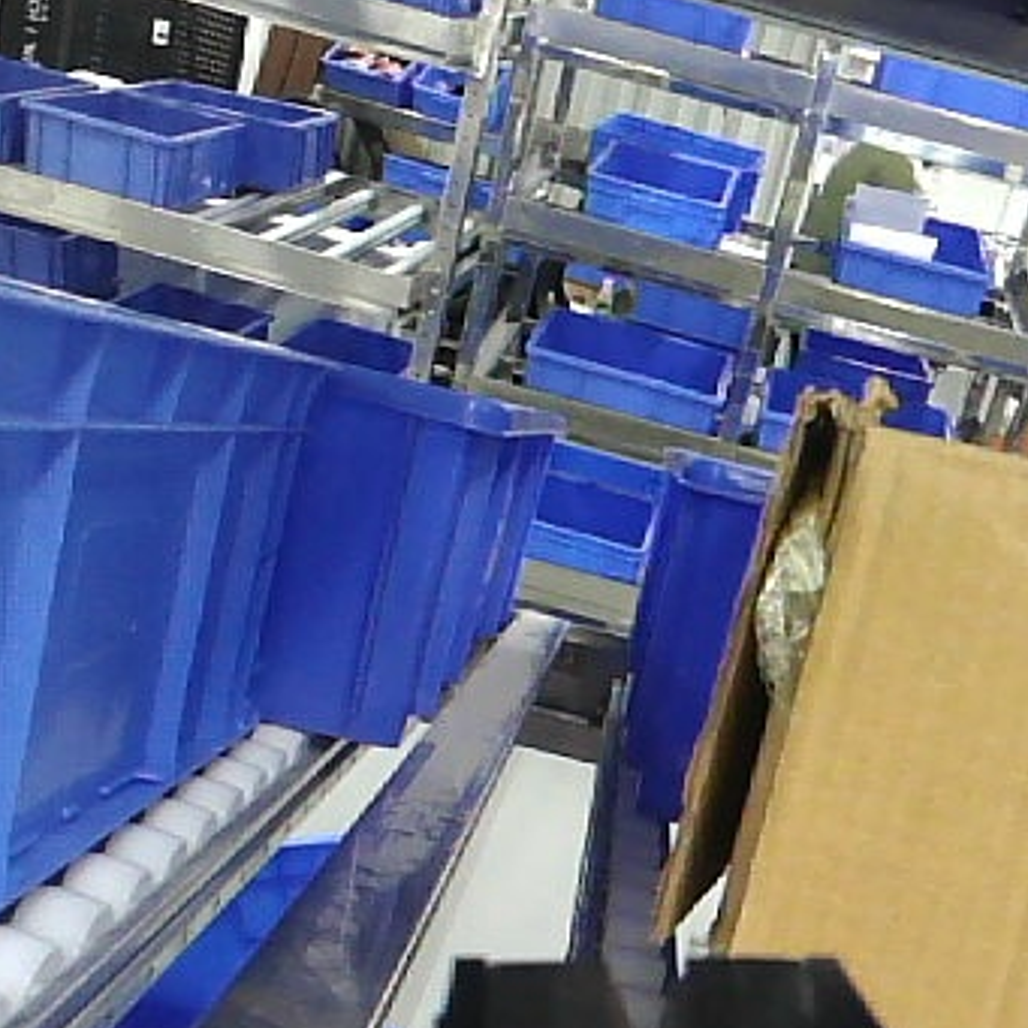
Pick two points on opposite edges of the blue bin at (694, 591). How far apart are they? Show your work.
True size ≈ 16.3 cm
Opposite edges: (646, 813), (722, 463)
Size in pixels = √((722 − 646)² + (813 − 463)²) = 358 px
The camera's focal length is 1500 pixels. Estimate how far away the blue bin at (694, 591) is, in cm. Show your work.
Distance = focal length × true size / size in pixels = 1500 × 16.3 / 358 = 68.3 cm
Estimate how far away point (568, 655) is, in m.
1.087
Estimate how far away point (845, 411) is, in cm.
36.1
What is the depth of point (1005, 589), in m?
0.349
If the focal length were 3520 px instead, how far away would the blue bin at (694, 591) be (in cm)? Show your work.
Distance = focal length × true size / size in pixels = 3520 × 16.3 / 358 = 160.3 cm
